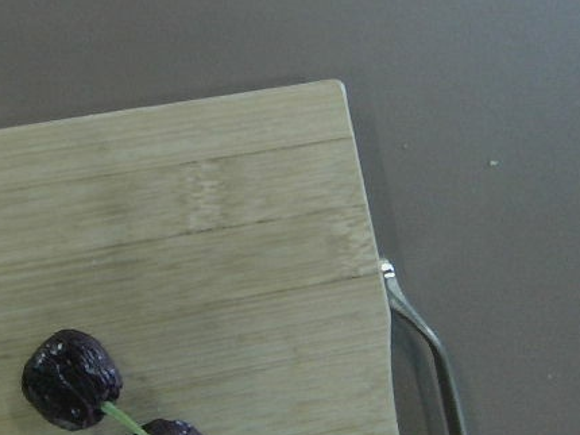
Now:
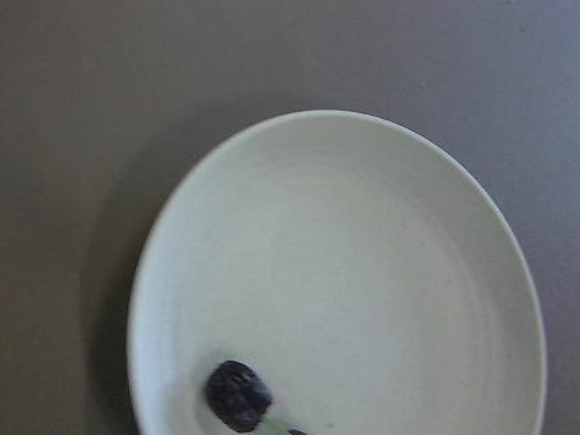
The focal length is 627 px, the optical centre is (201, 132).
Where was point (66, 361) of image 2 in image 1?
out of view
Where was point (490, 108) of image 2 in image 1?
out of view
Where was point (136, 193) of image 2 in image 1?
out of view
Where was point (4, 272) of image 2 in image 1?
out of view
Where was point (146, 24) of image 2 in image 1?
out of view
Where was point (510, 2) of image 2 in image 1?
out of view
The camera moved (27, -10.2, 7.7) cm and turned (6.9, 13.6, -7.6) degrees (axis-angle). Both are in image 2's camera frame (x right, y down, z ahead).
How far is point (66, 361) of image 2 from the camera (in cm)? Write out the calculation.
Same point in image 1: out of view, so can't triangulate
Depth by eye ≈ 24.5 cm
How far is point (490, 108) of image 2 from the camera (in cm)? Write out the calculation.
Same point in image 1: out of view, so can't triangulate
Depth by eye ≈ 34.2 cm
